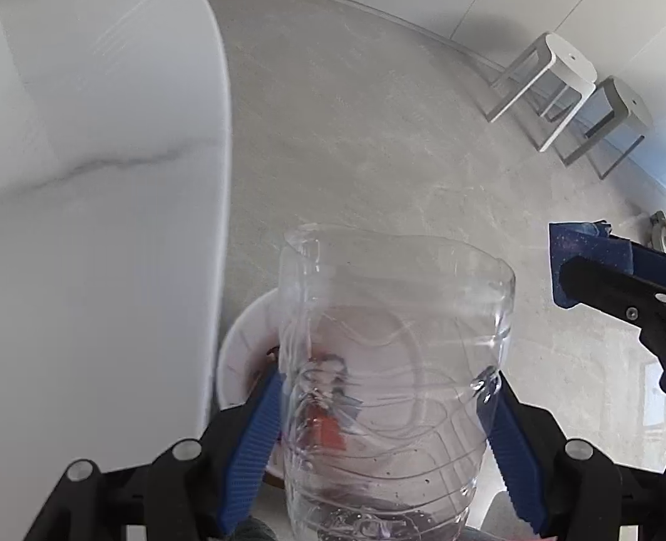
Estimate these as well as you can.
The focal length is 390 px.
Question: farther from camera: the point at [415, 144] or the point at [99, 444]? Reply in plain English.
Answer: Between the point at [415, 144] and the point at [99, 444], the more distant from the lens is the point at [415, 144].

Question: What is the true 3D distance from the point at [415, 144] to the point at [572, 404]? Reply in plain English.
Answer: The vector from the point at [415, 144] to the point at [572, 404] has a length of 107.4 cm.

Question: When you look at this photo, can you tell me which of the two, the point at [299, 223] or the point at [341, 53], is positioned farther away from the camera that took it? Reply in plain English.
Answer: Given the point at [299, 223] and the point at [341, 53], the farther one from the lens is the point at [341, 53].

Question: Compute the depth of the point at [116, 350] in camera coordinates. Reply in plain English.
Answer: The z-distance from the camera to the point at [116, 350] is 19.7 cm.

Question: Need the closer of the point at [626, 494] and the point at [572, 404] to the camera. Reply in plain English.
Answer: Between the point at [626, 494] and the point at [572, 404], the one that comes first in depth is the point at [626, 494].

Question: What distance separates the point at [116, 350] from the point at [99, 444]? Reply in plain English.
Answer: The direct distance between the point at [116, 350] and the point at [99, 444] works out to 5.6 cm.

